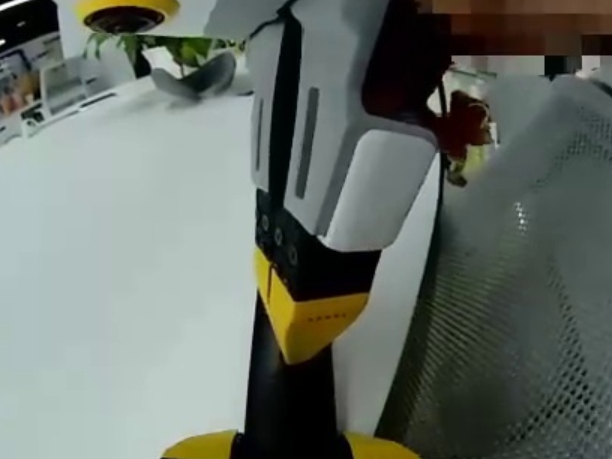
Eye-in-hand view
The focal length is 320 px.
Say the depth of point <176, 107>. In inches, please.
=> Around 21.3in.
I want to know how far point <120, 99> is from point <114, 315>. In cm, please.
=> Around 79.0cm.
